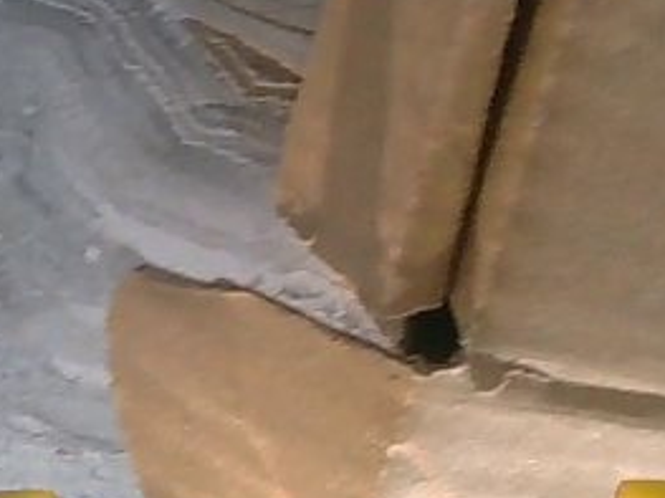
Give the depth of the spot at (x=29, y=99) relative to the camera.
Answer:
Depth: 0.146 metres.
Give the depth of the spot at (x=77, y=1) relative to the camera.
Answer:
Depth: 0.144 metres.
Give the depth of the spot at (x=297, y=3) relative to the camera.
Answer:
Depth: 0.154 metres.
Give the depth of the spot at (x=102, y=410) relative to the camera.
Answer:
Depth: 0.166 metres.
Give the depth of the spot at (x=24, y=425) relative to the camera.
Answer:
Depth: 0.163 metres.
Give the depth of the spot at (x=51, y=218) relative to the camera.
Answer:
Depth: 0.153 metres.
